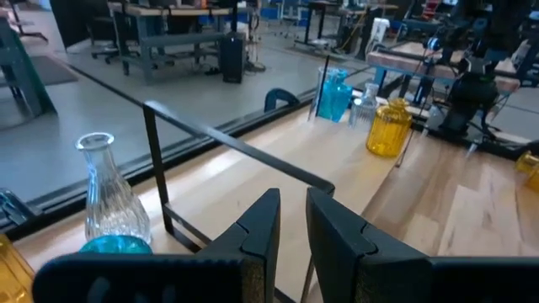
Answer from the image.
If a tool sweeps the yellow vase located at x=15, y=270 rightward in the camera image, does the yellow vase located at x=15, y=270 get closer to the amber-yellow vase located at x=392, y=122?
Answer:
yes
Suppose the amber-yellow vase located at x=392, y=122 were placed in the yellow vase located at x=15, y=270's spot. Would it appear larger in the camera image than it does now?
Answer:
yes
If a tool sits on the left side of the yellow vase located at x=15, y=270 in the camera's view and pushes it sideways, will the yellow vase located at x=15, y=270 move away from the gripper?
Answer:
no
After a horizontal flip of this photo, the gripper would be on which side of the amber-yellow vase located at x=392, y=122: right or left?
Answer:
right
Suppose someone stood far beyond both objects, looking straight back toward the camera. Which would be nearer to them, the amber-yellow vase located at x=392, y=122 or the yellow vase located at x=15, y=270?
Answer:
the amber-yellow vase
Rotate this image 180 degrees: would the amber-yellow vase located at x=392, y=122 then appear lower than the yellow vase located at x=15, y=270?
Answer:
yes
